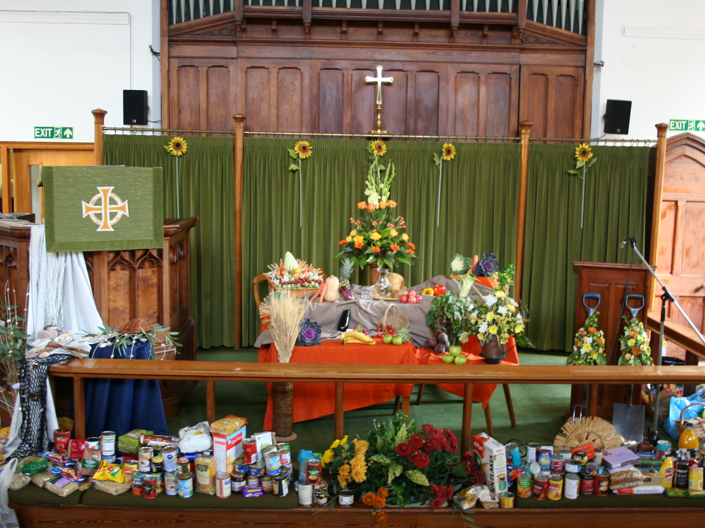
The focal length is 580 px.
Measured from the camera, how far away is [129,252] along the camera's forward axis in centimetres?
401

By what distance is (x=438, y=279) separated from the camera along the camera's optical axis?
518 centimetres

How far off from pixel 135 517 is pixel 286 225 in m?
4.17

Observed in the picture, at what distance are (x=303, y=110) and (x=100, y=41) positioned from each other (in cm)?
242

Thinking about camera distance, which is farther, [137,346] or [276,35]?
[276,35]

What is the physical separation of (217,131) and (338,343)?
10.1ft

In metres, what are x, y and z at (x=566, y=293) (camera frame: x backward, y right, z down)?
(-6.47, 2.40, 0.33)

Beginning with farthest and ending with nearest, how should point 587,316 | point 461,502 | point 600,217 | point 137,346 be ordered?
point 600,217 > point 587,316 > point 137,346 > point 461,502

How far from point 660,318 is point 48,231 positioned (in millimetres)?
4283

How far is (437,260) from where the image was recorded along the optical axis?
21.4 feet

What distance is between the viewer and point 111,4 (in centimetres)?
676

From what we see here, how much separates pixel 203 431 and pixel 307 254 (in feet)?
12.7

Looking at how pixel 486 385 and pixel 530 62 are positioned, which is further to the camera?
pixel 530 62

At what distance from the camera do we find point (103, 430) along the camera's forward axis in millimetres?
3126

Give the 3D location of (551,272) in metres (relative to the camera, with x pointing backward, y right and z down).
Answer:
(-6.45, 2.23, 0.10)

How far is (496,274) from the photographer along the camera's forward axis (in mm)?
4081

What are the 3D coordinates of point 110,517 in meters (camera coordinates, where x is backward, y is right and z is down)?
(-2.59, -1.06, 1.11)

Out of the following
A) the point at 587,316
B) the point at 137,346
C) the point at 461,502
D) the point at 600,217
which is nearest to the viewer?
the point at 461,502

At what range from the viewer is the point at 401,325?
428cm

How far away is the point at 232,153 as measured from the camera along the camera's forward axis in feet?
20.7

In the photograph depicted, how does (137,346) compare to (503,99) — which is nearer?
(137,346)

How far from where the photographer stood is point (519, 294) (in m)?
6.43

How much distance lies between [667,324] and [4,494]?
4308 millimetres
